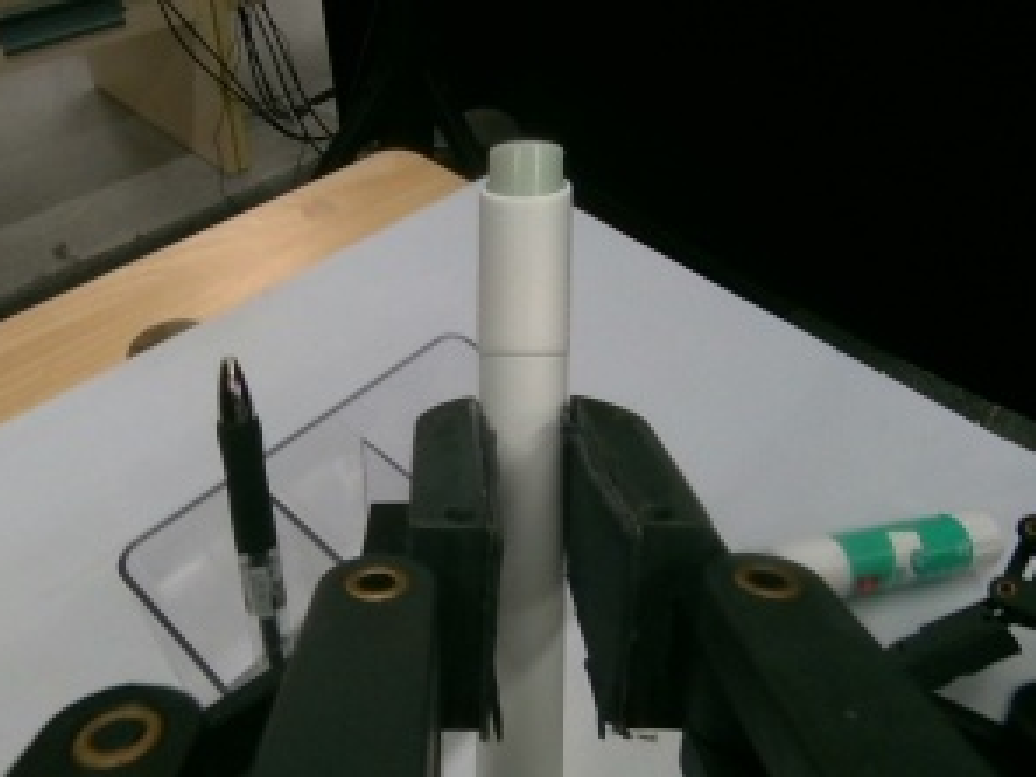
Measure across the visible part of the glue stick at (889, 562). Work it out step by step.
Actual size ≈ 2.3 cm
Edges: (883, 527), (894, 585)
Size in pixels = √((894 − 883)² + (585 − 527)²) = 59 px
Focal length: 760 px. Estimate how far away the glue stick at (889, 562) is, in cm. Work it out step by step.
Distance = focal length × actual size ÷ size in pixels = 760 × 2.3 ÷ 59 = 29.6 cm
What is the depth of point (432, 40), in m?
1.31
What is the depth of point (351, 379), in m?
0.38
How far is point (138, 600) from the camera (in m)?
0.19
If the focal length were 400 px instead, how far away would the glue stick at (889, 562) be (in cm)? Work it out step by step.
Distance = focal length × actual size ÷ size in pixels = 400 × 2.3 ÷ 59 = 15.6 cm
